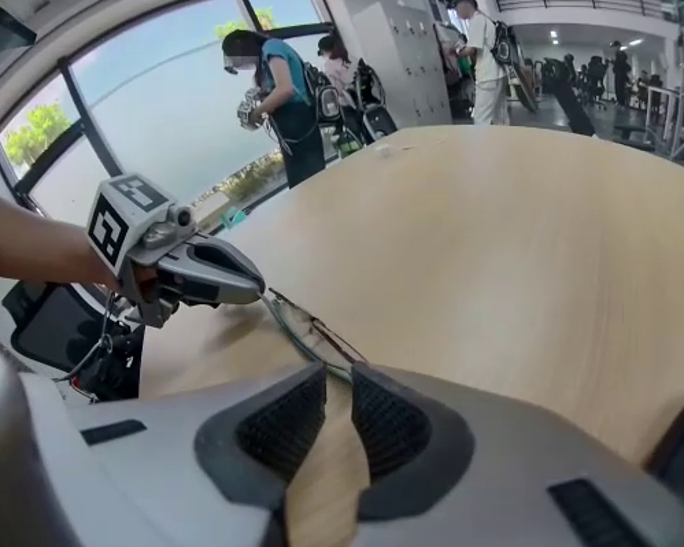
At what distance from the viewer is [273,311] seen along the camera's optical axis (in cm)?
22.8

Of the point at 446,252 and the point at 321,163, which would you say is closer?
the point at 446,252

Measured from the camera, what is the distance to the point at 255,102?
32.22 inches

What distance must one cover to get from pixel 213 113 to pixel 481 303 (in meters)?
2.29

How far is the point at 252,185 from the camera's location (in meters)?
1.92

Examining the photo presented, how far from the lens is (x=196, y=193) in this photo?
1622mm

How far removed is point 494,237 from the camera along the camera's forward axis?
0.659ft

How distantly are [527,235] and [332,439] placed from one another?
0.898 ft

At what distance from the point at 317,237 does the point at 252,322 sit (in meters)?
0.16

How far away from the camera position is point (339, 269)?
0.25 meters

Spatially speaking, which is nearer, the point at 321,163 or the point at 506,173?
the point at 506,173

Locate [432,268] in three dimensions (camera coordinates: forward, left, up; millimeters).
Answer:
(205, -94, 5)

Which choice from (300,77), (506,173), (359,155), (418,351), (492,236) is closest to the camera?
(418,351)

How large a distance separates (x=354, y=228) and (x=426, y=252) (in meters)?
0.12

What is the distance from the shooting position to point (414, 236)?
0.807ft

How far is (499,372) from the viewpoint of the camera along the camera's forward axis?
0.12m

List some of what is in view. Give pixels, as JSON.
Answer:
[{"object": "glasses", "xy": [310, 332]}]

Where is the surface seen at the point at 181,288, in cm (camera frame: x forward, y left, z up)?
(18.3, 16.6, -1.8)
